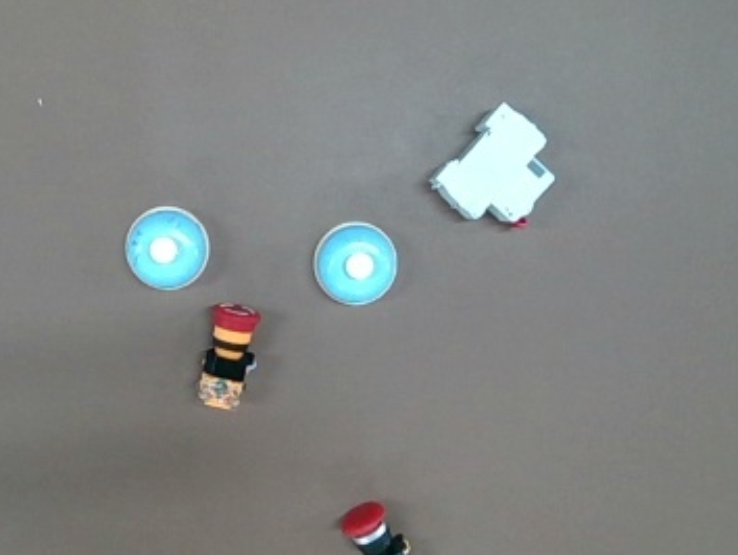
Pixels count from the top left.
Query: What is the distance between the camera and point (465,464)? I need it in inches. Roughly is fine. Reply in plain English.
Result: 26 inches or so.
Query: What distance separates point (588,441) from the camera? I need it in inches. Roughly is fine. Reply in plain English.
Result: The depth is 26 inches.
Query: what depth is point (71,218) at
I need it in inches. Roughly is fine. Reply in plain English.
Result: 24 inches from the camera.
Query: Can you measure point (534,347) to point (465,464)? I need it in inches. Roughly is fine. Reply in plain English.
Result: About 4 inches apart.
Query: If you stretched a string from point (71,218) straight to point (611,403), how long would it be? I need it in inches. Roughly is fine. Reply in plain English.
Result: Estimated: 18 inches.
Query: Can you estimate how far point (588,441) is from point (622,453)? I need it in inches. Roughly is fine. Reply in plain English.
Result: 1 inch or so.
